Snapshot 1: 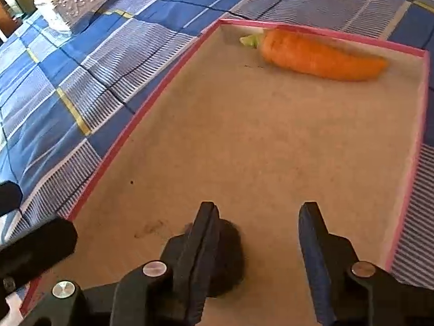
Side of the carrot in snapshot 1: right.
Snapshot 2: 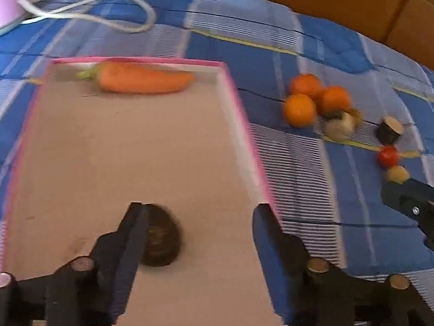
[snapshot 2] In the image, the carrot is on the left.
